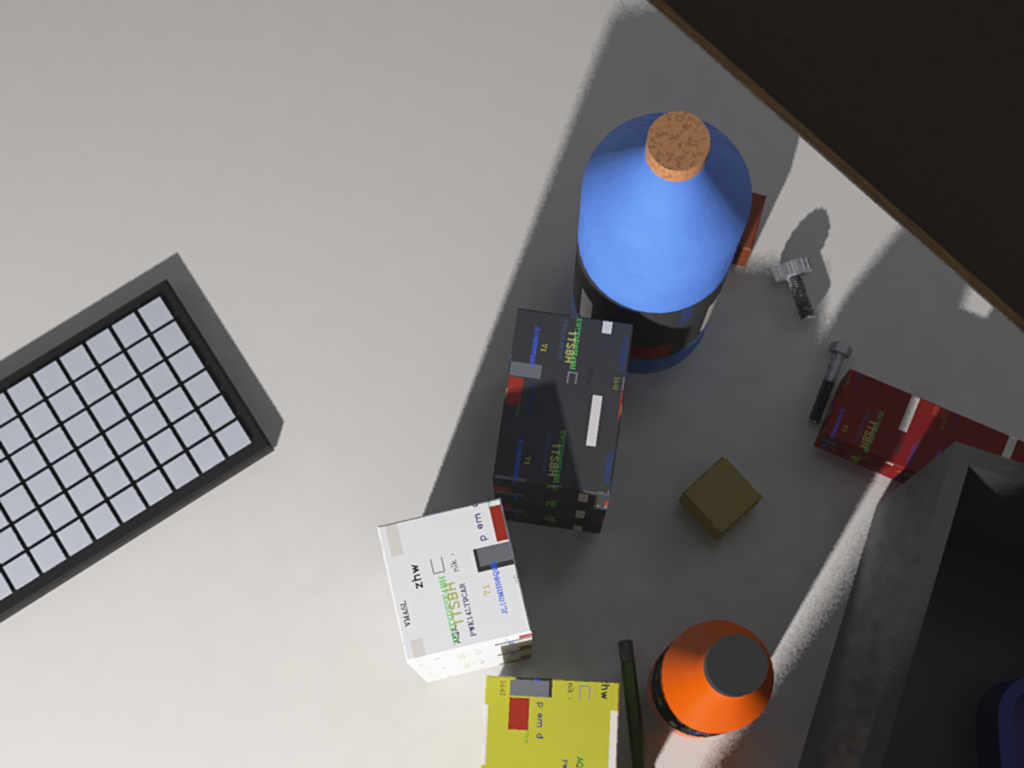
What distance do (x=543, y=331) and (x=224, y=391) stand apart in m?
0.244

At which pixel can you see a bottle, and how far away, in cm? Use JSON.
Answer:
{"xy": [711, 680], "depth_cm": 90.1}

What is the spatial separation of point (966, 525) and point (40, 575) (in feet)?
1.830

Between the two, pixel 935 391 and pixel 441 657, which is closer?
pixel 441 657

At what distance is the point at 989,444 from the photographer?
3.668ft

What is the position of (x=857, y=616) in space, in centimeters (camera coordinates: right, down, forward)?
(20.1, 13.5, 107.6)

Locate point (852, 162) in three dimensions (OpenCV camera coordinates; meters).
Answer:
(0.388, -0.252, 2.105)

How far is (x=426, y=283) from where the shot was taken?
1184mm

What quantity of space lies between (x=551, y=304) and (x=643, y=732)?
27.5 centimetres

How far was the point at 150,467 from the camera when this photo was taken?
1144 millimetres

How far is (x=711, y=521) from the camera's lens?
1.115 meters

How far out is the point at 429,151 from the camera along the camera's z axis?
120.3cm

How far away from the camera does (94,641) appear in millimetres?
1138

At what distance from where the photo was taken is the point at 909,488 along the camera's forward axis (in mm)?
1038

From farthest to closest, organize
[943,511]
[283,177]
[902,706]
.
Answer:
[283,177] > [902,706] > [943,511]

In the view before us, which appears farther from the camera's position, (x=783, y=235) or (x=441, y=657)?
(x=783, y=235)

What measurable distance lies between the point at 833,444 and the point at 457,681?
27.2 centimetres

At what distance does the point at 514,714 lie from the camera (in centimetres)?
96.7
